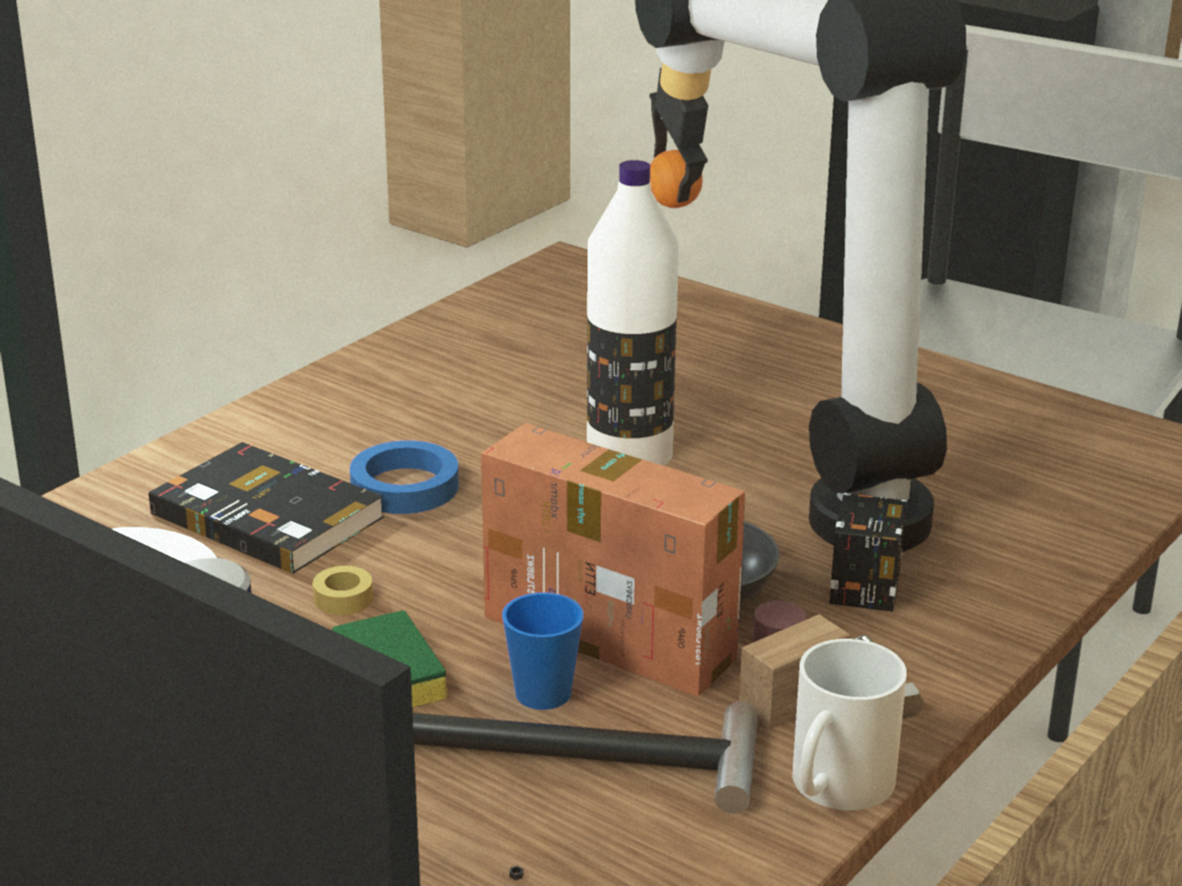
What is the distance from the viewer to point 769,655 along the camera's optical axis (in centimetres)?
158.4

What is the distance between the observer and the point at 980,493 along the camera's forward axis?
1.944 meters

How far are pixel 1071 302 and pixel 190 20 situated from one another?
3149 mm

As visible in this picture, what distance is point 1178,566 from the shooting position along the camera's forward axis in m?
3.124

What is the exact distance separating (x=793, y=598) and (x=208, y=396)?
6.798 ft

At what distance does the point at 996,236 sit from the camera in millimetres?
3530

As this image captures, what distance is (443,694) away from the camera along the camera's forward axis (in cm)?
162.7

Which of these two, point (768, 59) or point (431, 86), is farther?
point (768, 59)

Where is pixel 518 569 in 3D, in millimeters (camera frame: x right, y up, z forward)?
(-62, -109, 1693)

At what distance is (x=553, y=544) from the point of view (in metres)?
1.659

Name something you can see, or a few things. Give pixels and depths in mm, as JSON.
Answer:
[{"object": "bottle", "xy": [632, 322], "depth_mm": 1896}, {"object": "mug", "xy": [846, 728], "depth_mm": 1472}]

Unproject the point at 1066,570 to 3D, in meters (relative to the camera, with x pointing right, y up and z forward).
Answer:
(0.440, -0.118, 1.818)

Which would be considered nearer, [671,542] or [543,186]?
[671,542]

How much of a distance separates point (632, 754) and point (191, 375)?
2.332 meters

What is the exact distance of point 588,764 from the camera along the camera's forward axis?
1.556m

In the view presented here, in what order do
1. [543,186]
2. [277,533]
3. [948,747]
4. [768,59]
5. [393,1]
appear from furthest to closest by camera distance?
[768,59]
[543,186]
[393,1]
[277,533]
[948,747]

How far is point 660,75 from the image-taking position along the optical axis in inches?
81.55

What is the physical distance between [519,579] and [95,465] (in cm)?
187.6
